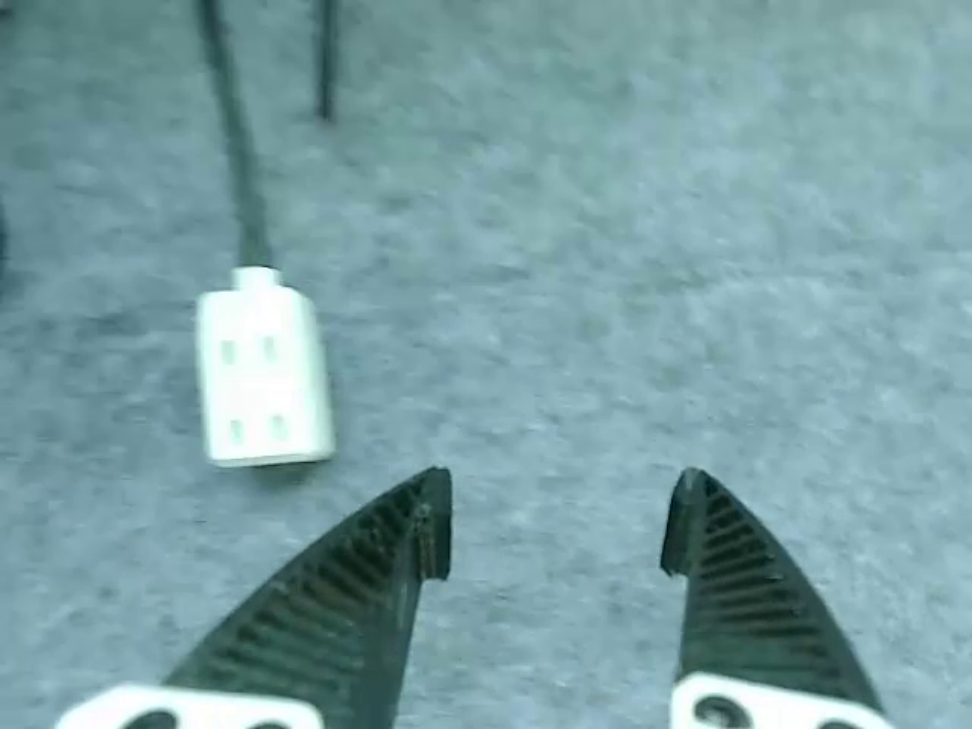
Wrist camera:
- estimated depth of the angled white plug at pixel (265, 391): 0.194 m
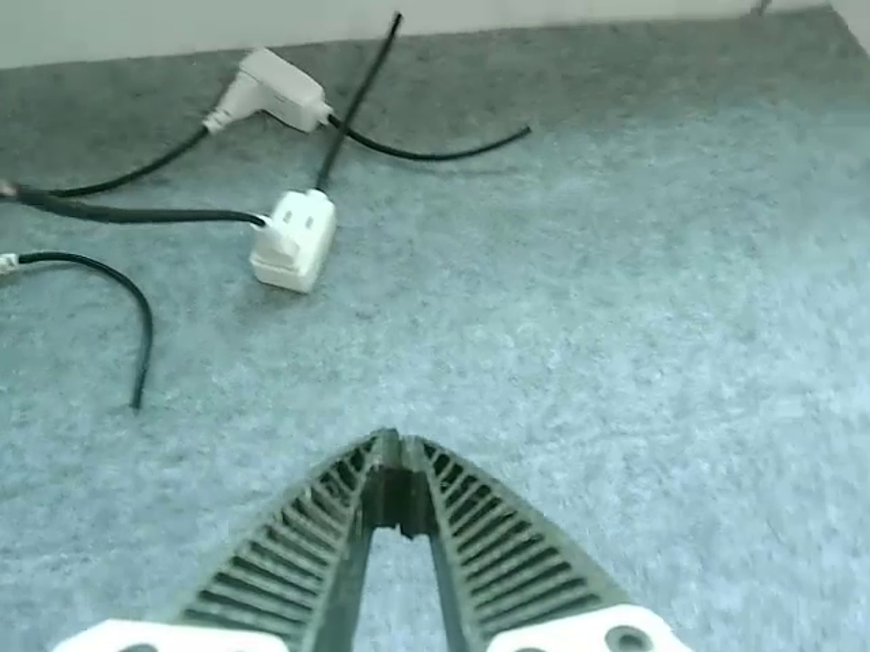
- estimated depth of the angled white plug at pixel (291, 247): 0.303 m
